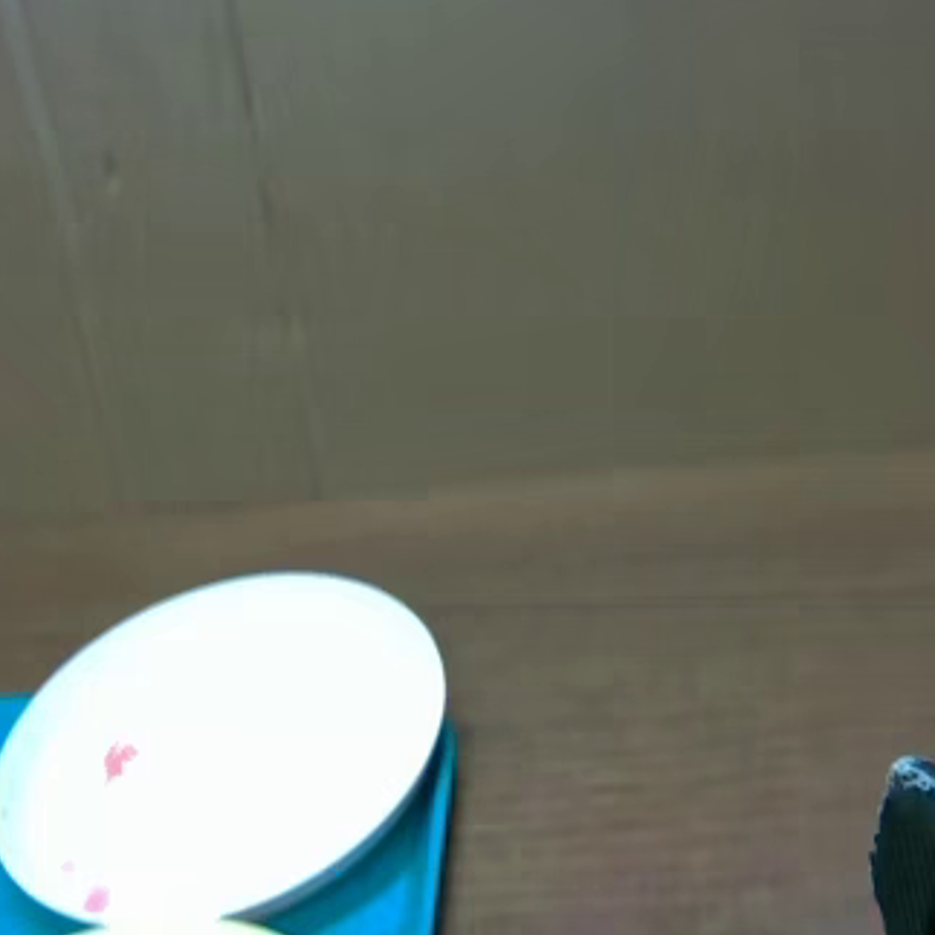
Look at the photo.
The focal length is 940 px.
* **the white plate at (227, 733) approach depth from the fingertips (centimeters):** 25.3
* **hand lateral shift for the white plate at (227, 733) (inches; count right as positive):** -3.4
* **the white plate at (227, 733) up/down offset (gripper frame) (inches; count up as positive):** -8.2
